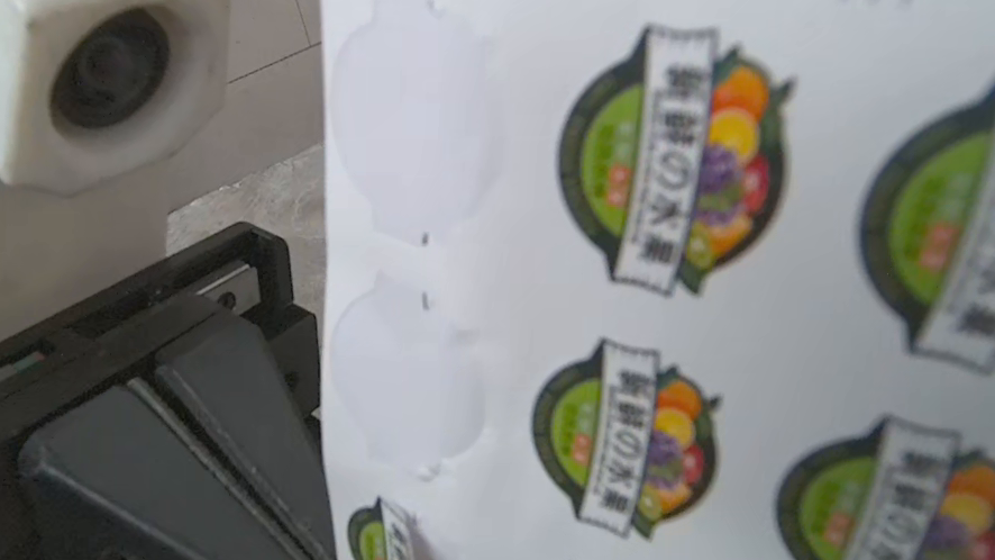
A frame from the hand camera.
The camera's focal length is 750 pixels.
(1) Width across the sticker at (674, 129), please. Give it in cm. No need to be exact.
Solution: Close to 2 cm.
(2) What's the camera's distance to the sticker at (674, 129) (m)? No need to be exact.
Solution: 0.06 m from the camera.
